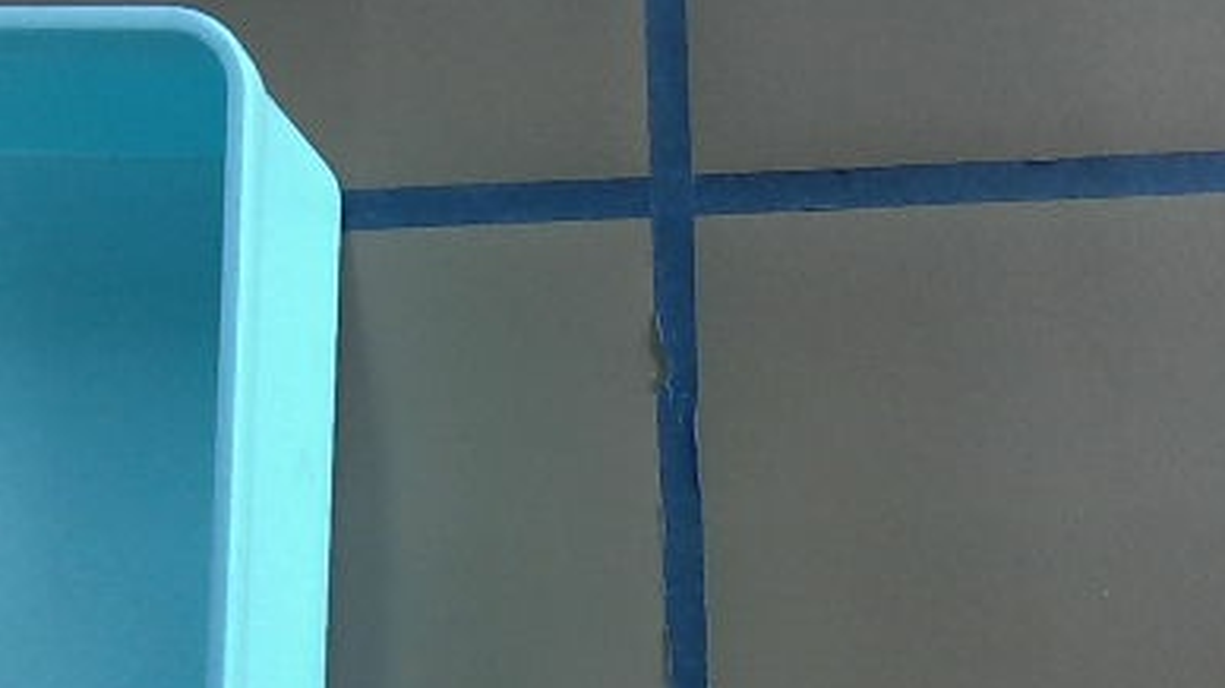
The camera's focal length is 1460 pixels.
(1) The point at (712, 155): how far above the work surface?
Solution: 0.0 cm.
